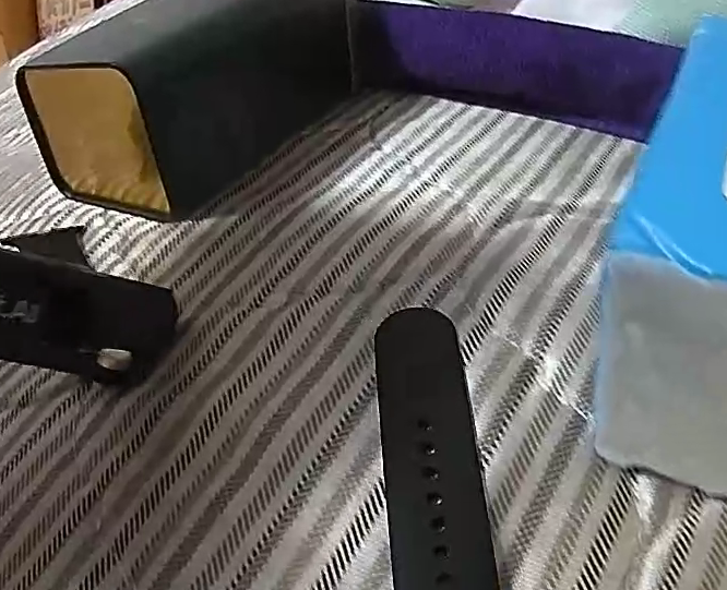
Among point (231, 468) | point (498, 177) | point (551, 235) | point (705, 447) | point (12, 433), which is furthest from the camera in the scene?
point (498, 177)

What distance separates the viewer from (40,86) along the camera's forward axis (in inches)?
8.94

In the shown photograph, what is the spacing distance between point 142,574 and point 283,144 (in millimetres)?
179

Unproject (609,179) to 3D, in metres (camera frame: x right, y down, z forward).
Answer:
(0.083, -0.043, 0.222)

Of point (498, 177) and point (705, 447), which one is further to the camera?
point (498, 177)

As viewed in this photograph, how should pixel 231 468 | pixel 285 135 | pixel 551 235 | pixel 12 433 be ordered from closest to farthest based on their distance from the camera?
pixel 231 468
pixel 12 433
pixel 551 235
pixel 285 135

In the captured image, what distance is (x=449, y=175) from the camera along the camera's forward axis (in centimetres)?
23.3

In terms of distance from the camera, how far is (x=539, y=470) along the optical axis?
0.453 feet

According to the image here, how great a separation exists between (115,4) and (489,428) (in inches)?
22.23

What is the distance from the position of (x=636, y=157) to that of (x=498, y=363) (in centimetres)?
12.0

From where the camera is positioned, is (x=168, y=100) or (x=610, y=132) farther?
(x=610, y=132)

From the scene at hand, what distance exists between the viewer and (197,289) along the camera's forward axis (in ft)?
0.666

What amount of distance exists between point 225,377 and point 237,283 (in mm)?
38

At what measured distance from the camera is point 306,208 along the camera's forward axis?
0.226 metres

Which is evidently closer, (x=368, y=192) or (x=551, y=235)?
(x=551, y=235)

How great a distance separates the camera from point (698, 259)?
0.095 meters

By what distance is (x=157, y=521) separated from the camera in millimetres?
143

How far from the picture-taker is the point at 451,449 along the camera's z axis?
0.143m

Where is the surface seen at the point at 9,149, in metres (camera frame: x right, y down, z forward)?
(-0.197, -0.090, 0.334)

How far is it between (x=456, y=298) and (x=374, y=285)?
2.4 cm

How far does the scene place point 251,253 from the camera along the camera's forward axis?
0.698ft

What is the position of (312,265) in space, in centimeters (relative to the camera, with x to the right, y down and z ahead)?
(-1.5, -0.9, 20.2)

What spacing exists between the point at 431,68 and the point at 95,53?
0.135 metres
